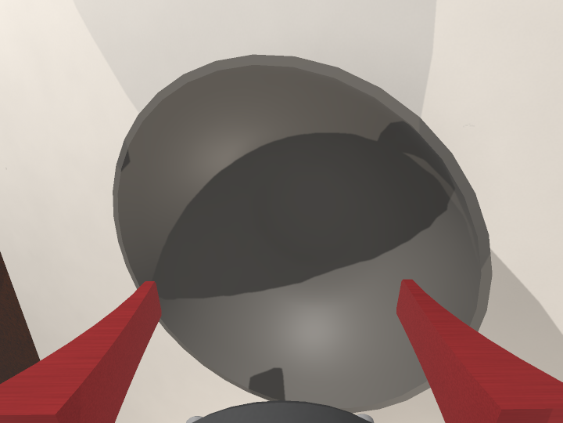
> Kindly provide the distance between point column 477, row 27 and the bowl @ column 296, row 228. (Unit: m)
about 0.12 m
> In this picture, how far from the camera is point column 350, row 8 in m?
about 0.14 m
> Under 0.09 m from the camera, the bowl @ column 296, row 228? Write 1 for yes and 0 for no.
0
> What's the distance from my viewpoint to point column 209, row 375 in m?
about 0.28 m
